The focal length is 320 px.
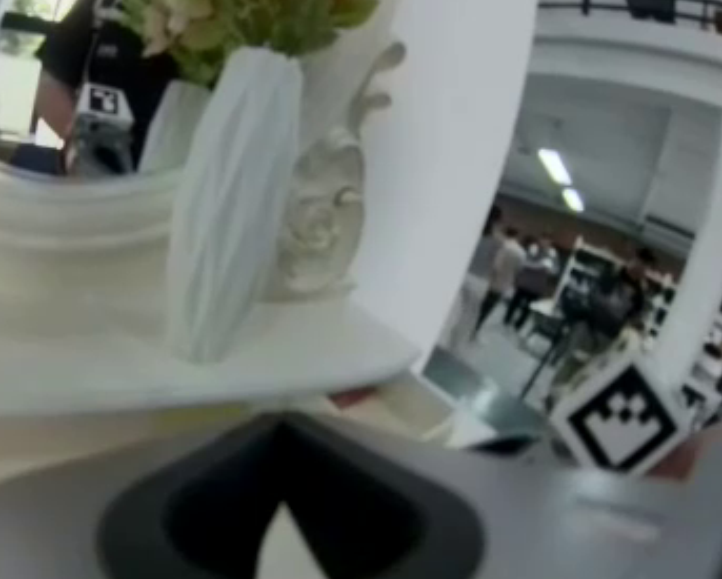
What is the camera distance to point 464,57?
1.538ft

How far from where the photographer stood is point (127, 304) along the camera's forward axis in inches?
8.52

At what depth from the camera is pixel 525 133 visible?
143.82 inches

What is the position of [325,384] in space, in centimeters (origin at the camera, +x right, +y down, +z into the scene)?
(-2.7, 7.7, 25.3)

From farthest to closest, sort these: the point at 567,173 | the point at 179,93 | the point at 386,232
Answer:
1. the point at 567,173
2. the point at 386,232
3. the point at 179,93

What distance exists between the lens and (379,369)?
304mm

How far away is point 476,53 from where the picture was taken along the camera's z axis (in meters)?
0.493

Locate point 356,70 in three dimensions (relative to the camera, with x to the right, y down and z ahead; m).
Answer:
(0.006, -0.214, 0.275)

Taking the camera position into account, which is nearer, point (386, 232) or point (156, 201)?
point (156, 201)

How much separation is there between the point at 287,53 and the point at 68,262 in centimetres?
21.8

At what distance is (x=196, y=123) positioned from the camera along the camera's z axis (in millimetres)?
266

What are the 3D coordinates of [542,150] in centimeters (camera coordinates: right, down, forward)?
(246.9, -174.6, 391.5)

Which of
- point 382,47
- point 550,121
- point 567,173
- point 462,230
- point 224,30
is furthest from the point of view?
point 567,173

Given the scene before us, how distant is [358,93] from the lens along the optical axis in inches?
11.73

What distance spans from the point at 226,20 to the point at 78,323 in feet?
0.807

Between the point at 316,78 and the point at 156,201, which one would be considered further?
the point at 316,78

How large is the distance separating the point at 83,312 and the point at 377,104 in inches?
13.91

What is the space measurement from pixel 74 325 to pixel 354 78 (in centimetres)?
33.4

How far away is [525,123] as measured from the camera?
10.995 feet

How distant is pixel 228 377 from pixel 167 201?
0.471 ft

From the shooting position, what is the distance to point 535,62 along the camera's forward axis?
2.222m

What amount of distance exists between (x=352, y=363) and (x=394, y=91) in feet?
1.136
